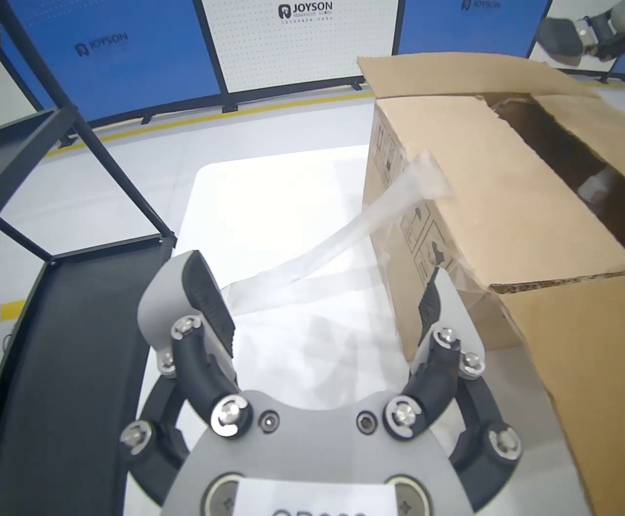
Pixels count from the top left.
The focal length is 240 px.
If I'm looking through this camera, how far away is the box @ (488, 205)? [meters] Tell me briefly.

Depth: 0.155 m.

If I'm looking through this camera, how far away is point (299, 146)? [meters] Tell me briefly.

About 1.630 m.

From this vantage point, how far off is point (568, 241)? [meters] Tell me briefly.

0.137 m or so.

Pick the farther one: point (257, 511) or point (349, 266). Tell me briefly.

Point (349, 266), by depth.

From this vantage point, how far off is point (554, 242)? [meters] Answer in a sentence.

That's 0.137 m.

If you measured straight from the box @ (488, 205) to point (257, 511) with a ruler, what would you get? [meters] Answer in a sentence.

That's roughly 0.191 m.

Would point (286, 241) be farther from the viewpoint than point (348, 107)? (yes/no)

no

